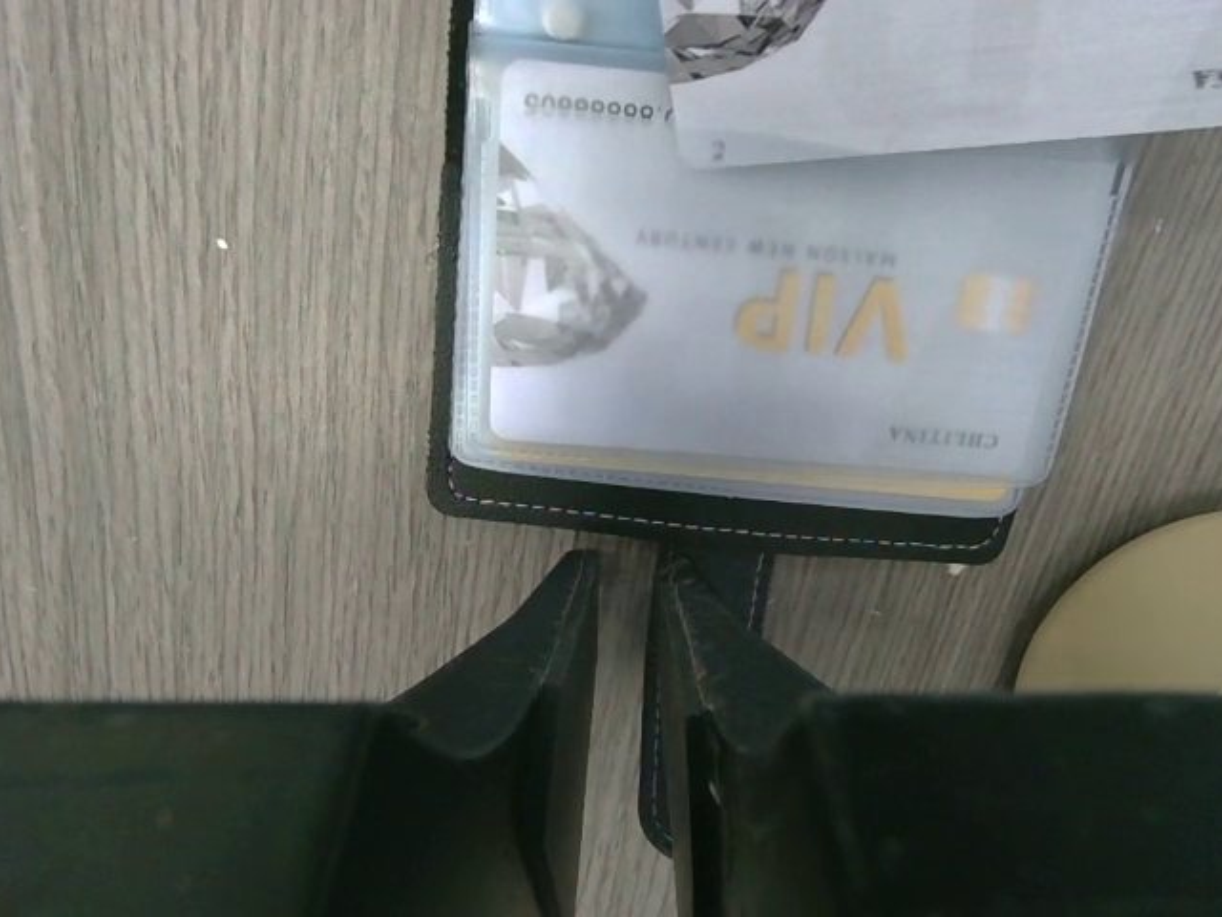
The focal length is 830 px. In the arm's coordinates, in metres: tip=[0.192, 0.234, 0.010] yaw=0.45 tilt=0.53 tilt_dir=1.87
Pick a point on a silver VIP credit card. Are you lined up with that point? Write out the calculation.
Silver VIP credit card: pixel (776, 316)
Spot straight below the gripper: (621, 564)
Gap right in the picture ≈ 0.022 m
Gap up in the picture ≈ 0.048 m
Picture right, in the arm's axes = (cos(yaw), sin(yaw)) = (cos(0.45), sin(0.45)) = (0.900, 0.435)
Picture up, in the arm's axes = (-sin(yaw), cos(yaw)) = (-0.435, 0.900)
Move = gap right × picture right + gap up × picture up = 0.022 × (0.900, 0.435) + 0.048 × (-0.435, 0.900) = (-0.001, 0.053) m
Target = tip + move = (0.192, 0.234) + (-0.001, 0.053) = (0.191, 0.287) m
Length of the move = √((-0.001)² + 0.053²) = 0.053 m
Lined up (within 0.02 m)? 0.053 ≥ 0.02, so no
